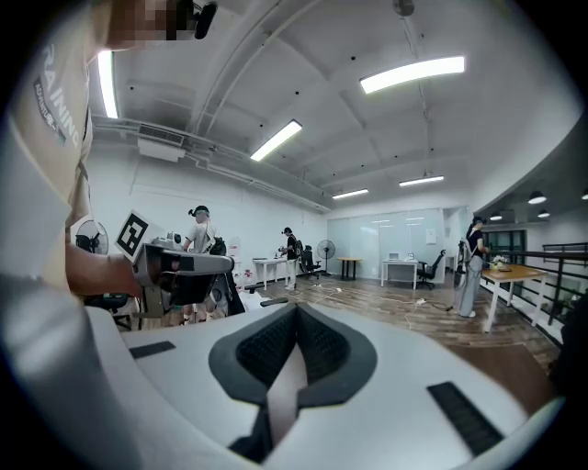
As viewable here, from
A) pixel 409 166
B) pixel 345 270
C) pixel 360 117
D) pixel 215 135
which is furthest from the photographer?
pixel 345 270

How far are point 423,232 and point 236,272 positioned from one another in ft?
17.94

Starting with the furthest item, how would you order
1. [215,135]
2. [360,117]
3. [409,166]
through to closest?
[409,166] → [215,135] → [360,117]

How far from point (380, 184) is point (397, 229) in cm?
182.1

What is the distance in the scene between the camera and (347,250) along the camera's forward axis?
516.7 centimetres

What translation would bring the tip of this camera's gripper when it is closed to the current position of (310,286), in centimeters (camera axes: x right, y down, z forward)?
(35.2, 140.1, 365.8)

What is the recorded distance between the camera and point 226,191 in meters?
3.19

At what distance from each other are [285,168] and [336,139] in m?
1.89

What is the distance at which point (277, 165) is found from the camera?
4055 millimetres

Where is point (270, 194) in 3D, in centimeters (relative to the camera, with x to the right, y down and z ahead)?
(-84.1, -127.7, 414.0)

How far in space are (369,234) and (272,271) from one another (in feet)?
11.79

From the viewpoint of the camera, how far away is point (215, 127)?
2.27 m

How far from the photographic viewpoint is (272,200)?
13.654 feet

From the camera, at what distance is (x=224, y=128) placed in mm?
2385

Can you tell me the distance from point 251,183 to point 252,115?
1541 millimetres

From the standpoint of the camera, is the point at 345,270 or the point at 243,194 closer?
the point at 243,194

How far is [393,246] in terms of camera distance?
406.6 cm

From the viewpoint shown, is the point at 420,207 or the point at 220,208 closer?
the point at 220,208

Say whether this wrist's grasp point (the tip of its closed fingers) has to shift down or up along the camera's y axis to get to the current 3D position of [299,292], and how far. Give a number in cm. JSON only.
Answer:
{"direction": "down", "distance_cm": 134.7}

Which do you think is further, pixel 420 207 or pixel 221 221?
pixel 420 207

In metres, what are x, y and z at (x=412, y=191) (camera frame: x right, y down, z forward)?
(3.834, -1.482, 3.768)

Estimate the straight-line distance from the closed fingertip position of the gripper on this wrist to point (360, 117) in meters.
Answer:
3.48

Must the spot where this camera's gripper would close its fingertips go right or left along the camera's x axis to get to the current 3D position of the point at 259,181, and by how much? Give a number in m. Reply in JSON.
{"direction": "left", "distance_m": 0.929}

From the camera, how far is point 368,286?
3.56 meters

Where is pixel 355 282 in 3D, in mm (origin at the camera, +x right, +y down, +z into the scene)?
(1827, 1499, 4122)

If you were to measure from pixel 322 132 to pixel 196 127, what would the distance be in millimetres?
2598

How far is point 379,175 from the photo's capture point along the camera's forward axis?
13.512 ft
